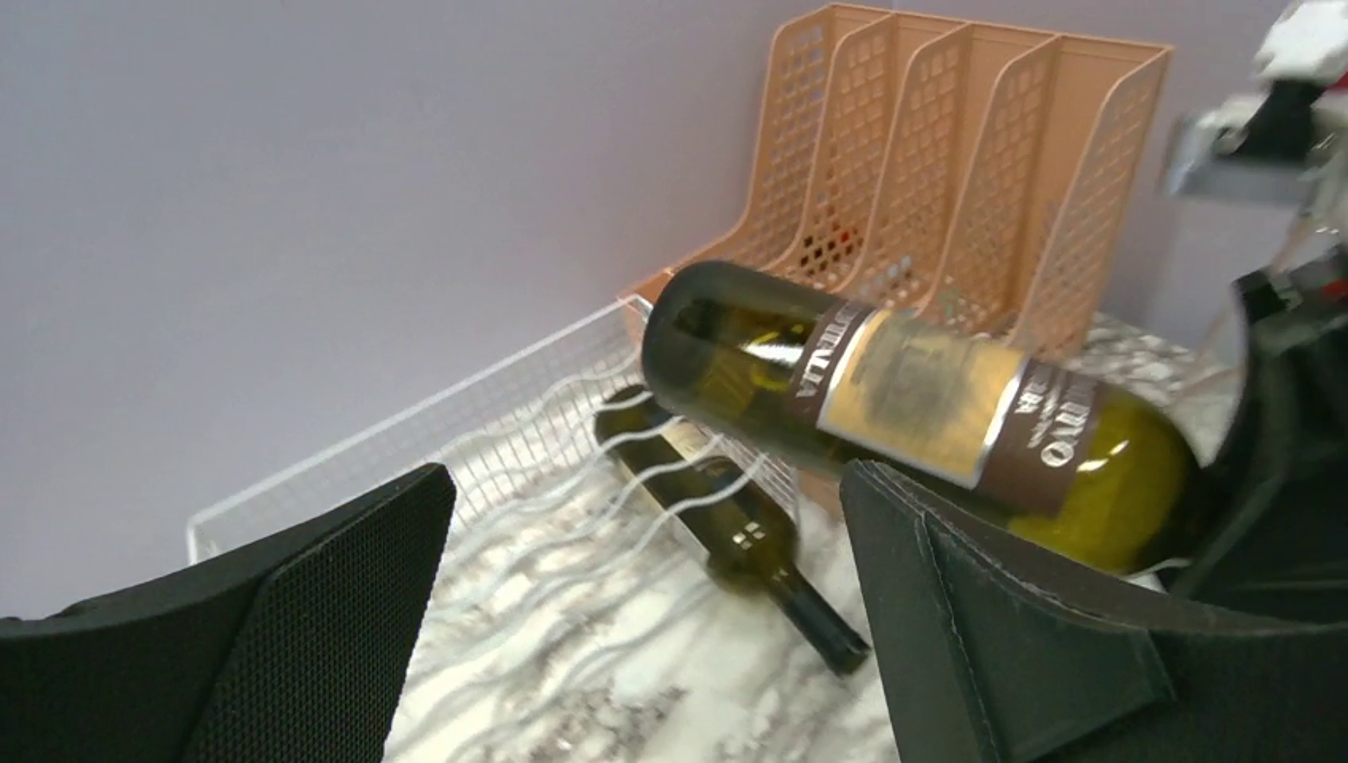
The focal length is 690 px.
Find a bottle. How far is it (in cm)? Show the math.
Pixel: (801, 369)
Opposite edges: (649, 317), (1206, 510)
Apparent size = √((1206 - 649)² + (510 - 317)²) = 589 px
Actual size ≈ 21.5 cm
Depth = focal length · actual size / apparent size = 690 · 21.5 / 589 = 25.2 cm
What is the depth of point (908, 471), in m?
0.25
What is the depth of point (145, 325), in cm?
50.1
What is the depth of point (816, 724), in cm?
45.2
